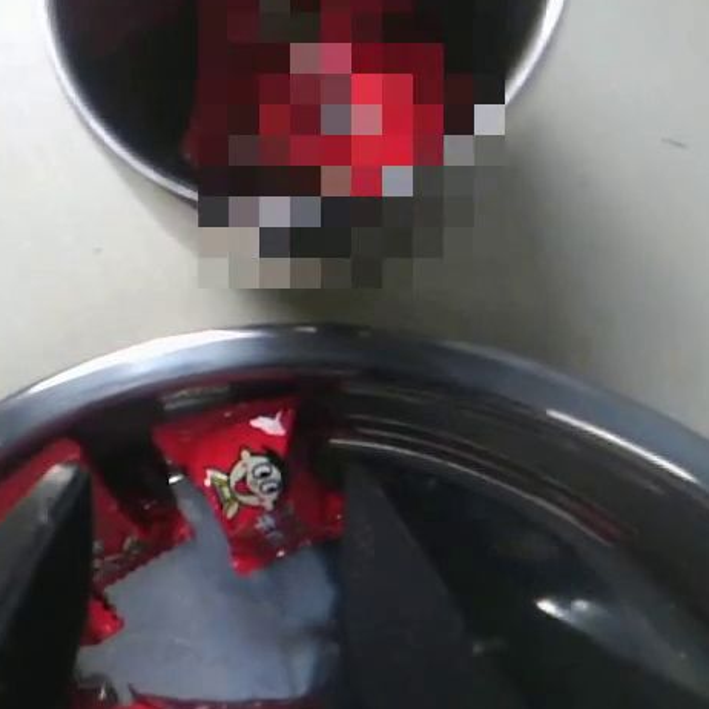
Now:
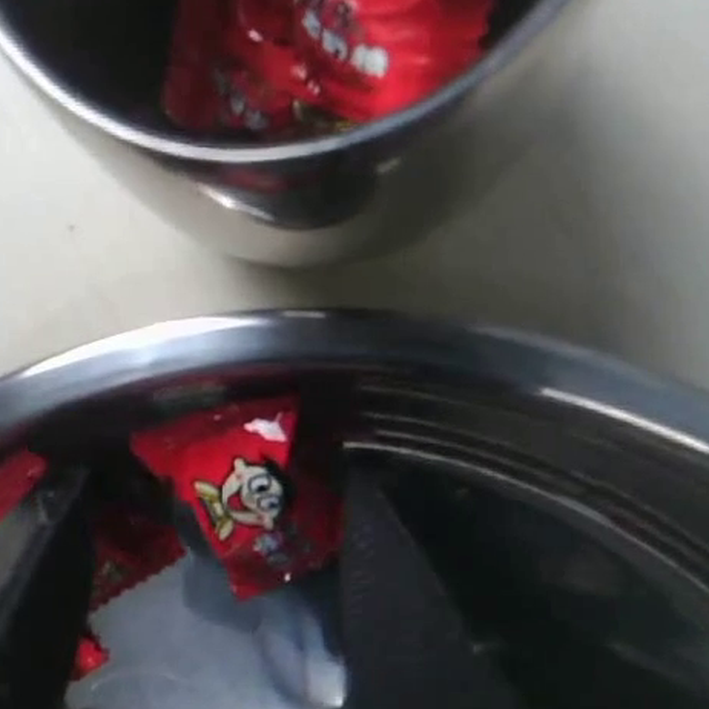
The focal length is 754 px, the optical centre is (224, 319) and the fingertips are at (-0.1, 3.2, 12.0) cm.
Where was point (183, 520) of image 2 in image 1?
[195, 502]
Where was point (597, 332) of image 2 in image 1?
[541, 348]
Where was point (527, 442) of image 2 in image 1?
[485, 440]
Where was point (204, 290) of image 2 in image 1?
[213, 307]
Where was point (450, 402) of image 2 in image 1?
[423, 405]
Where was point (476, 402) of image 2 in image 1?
[443, 405]
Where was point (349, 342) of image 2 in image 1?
[337, 353]
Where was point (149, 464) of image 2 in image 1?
[168, 453]
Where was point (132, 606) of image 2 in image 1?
[146, 579]
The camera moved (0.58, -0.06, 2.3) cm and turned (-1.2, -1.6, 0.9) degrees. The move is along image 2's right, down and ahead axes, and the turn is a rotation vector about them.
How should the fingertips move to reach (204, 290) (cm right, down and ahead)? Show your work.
Match in image 1: (213, 307)
Lens distortion: small
Without the rotation = (213, 307) rotated by (1.2, 1.6, -0.9) degrees = (234, 291)
Disparity in x = 234 - 204 = 30 px
Pixels from centre = 234 - 224 = 10 px
Depth = (focal length * move right - pixels from centre * move ahead) / disparity = (754 * 0.58 - 10 * 2.3) / 30 = (437.32 - 23) / 30 = 414.32 / 30 = 13.8 cm
Right of the camera = (x - centre x) * depth / focal length = (204 - 224) * 13.8 / 754 = -0.4 cm
Down from the camera = (y - centre y) * depth / focal length = (290 - 319) * 13.8 / 754 = -0.5 cm
Offset = (right, down, depth) - fingertips = (-0.4, -0.5, 13.8) - (-0.1, 3.2, 12.0) = (-0.3, -3.7, 1.8) cm
Would closing now pinch that exact spot? no
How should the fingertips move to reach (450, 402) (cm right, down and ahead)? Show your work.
Match in image 1: (423, 405)
Lens distortion: small
Without the rotation = (423, 405) rotated by (1.2, 1.6, -0.9) degrees = (446, 386)
Disparity in y = 386 - 402 = -16 px
Pixels from centre = 386 - 319 = 67 px
Depth = (focal length * move down - pixels from centre * move ahead) / disparity = (754 * (-0.06) - 67 * 2.3) / (-16) = (-45.24 - 154.1) / (-16) = -199.34 / (-16) = 12.5 cm
Right of the camera = (x - centre x) * depth / focal length = (450 - 224) * 12.5 / 754 = 3.7 cm
Down from the camera = (y - centre y) * depth / focal length = (402 - 319) * 12.5 / 754 = 1.4 cm
Offset = (right, down, depth) - fingertips = (3.7, 1.4, 12.5) - (-0.1, 3.2, 12.0) = (3.8, -1.8, 0.5) cm
Would closing now pinch that exact spot? maybe
